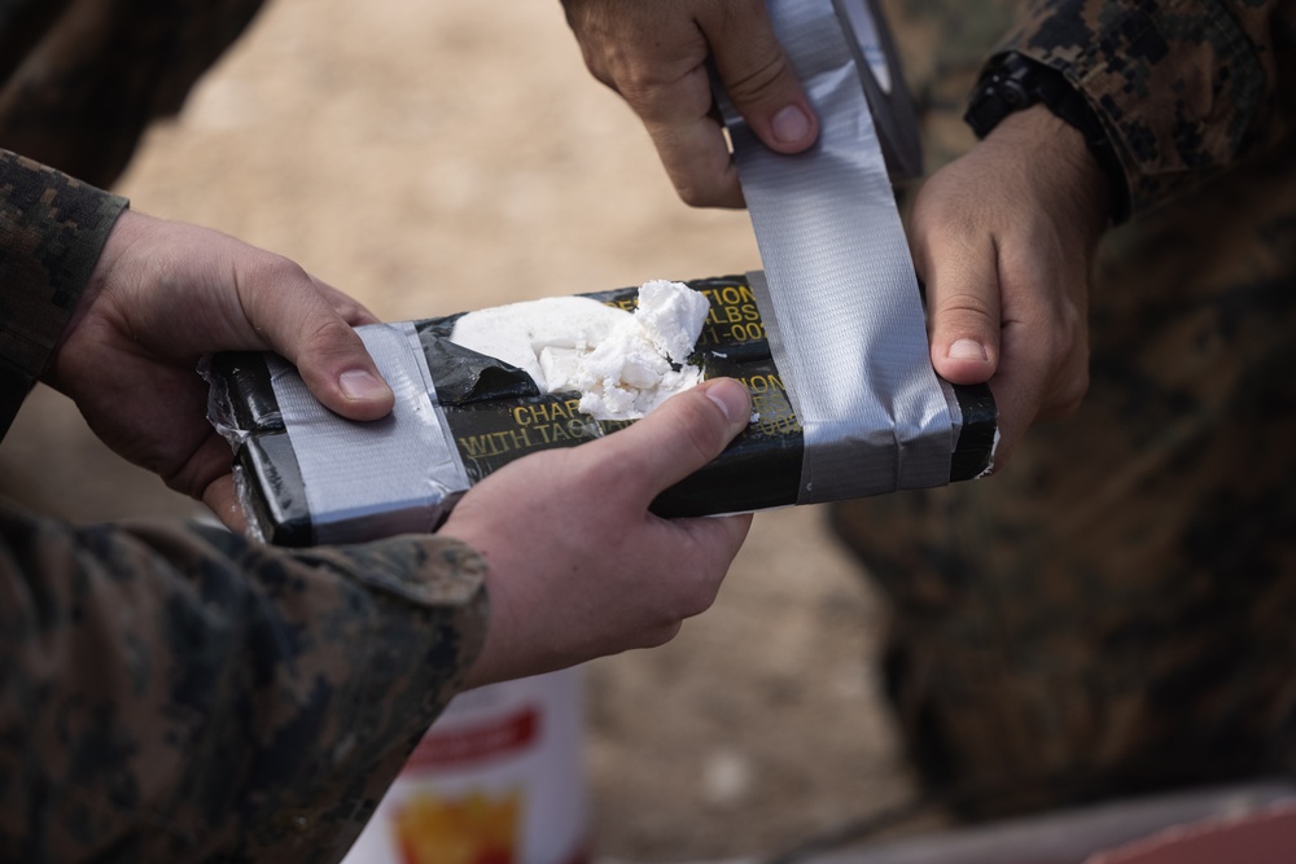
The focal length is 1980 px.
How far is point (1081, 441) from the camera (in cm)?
105.7
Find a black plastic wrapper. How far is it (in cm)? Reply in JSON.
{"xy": [556, 419], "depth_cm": 70.3}
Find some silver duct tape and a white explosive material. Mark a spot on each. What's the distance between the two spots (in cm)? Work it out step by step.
Silver duct tape: at (373, 451), depth ≈ 68.1 cm
White explosive material: at (598, 345), depth ≈ 72.7 cm
Difference in the image plane ≈ 8.5 cm
Depth difference = 72.7 − 68.1 = 4.6 cm
Total distance = √(difference in the image plane² + depth difference²) = √(8.5² + 4.6²) = 9.7 cm
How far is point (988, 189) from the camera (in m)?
0.81
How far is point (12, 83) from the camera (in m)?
0.99
